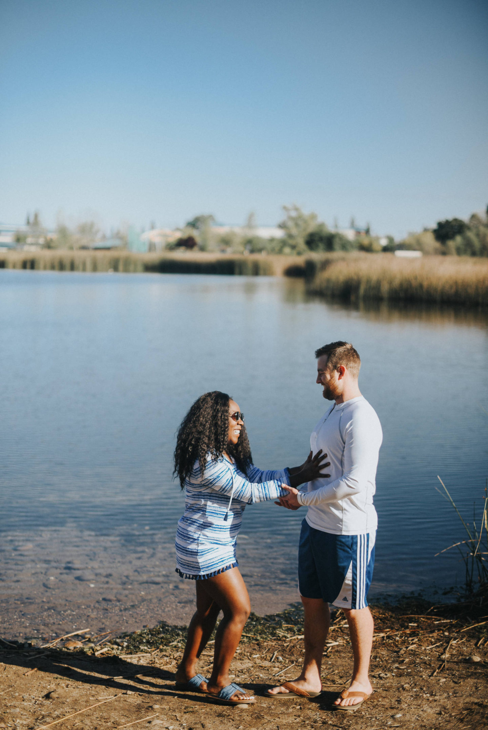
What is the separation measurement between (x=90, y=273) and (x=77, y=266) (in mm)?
3399

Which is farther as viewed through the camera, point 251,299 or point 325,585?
point 251,299

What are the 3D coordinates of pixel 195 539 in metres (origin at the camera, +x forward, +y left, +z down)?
(2.91, 0.21, 0.75)

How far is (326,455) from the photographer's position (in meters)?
2.95

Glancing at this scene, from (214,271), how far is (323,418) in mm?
63751

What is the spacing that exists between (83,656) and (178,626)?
27.7 inches

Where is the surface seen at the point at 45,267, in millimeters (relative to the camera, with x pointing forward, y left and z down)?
(65562, 19288, -9504)

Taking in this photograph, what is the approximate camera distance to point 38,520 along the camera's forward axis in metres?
5.89

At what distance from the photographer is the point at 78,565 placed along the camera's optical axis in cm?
499

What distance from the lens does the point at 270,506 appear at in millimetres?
6395

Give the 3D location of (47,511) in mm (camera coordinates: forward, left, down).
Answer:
(6105, 1772, 1326)

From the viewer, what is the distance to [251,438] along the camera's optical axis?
8.94 meters

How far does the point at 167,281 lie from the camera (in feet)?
170

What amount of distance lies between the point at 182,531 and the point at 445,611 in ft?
6.42

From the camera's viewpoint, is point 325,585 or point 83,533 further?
point 83,533

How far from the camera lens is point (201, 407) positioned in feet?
9.93

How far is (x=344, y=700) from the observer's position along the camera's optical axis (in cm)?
287

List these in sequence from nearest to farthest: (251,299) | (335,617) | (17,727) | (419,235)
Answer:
(17,727) → (335,617) → (251,299) → (419,235)

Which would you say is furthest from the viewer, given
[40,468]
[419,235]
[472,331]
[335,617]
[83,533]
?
[419,235]

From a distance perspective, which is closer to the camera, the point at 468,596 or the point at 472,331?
the point at 468,596

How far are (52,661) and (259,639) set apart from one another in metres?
1.12

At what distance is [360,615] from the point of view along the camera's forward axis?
287 centimetres

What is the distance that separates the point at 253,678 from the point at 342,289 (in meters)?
30.3
